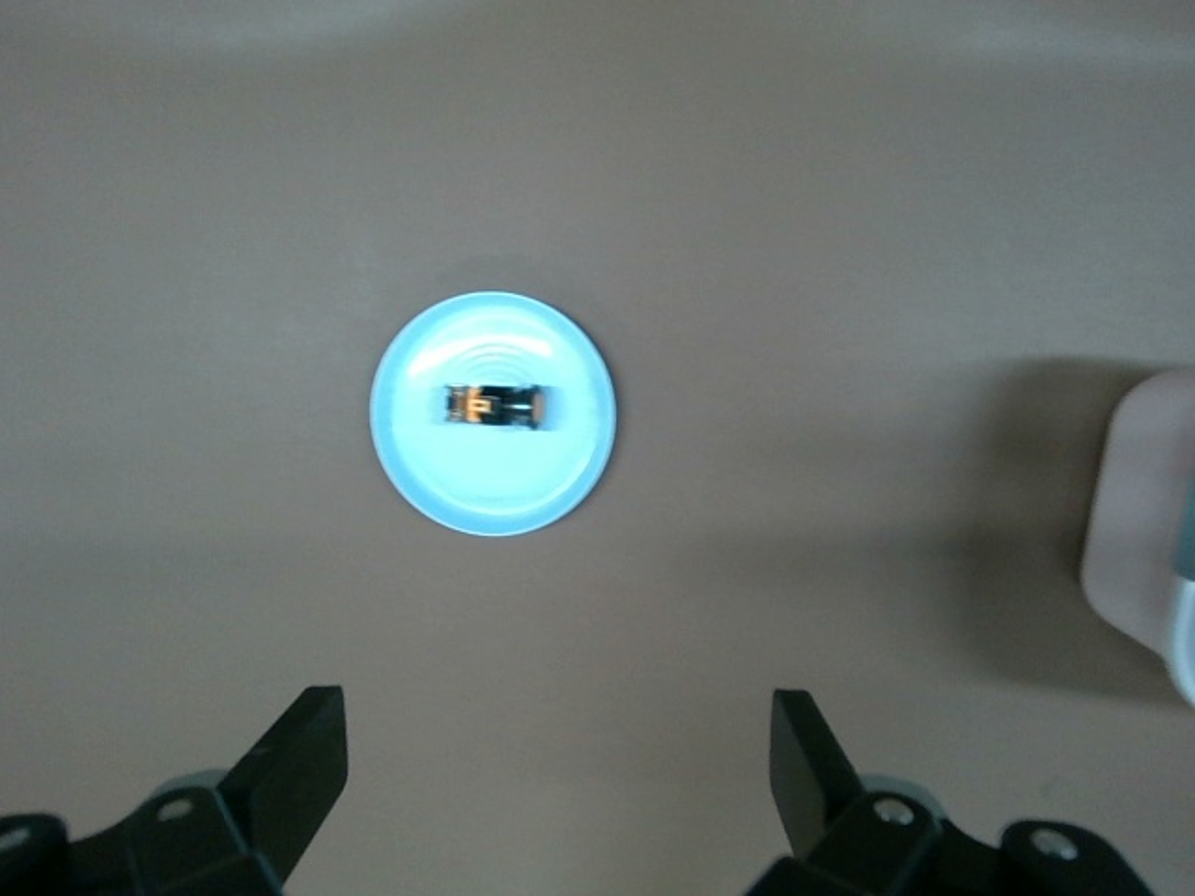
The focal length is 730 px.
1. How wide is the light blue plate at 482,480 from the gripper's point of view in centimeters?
approximately 18.9 centimeters
